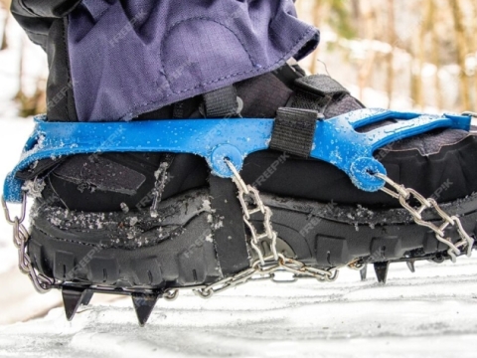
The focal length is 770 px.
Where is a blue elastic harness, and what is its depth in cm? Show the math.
Location: (230, 141)
Endpoints: (23, 153), (468, 129)
Apparent span = √((468 - 23)² + (153 - 129)²) = 446 px
Physical span ≈ 24.5 cm
Distance from the camera = focal length · physical span / apparent span = 770 · 24.5 / 446 = 42.3 cm
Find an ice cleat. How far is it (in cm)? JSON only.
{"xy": [270, 193], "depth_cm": 42.8}
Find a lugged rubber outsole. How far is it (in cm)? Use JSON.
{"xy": [294, 226], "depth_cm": 42.7}
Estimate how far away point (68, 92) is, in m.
0.442
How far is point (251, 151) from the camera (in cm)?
41.9
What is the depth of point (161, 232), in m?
0.414
